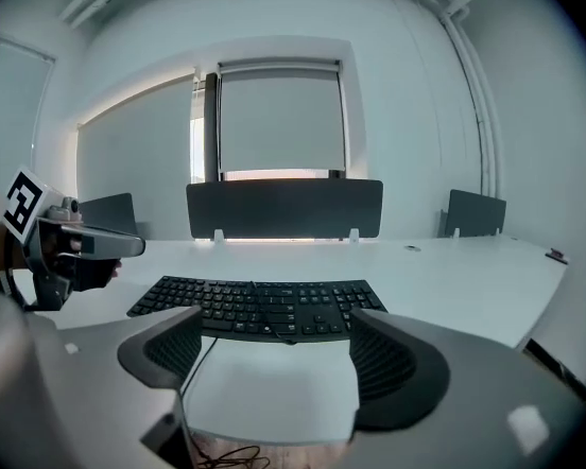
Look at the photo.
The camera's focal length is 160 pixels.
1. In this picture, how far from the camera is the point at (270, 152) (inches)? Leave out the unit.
30.7
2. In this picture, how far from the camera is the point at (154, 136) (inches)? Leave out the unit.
24.6
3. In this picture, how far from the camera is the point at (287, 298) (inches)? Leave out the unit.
10.4
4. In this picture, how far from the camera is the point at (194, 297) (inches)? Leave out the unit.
9.5
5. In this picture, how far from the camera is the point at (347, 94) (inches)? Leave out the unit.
26.8
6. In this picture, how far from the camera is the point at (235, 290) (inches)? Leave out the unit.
10.8
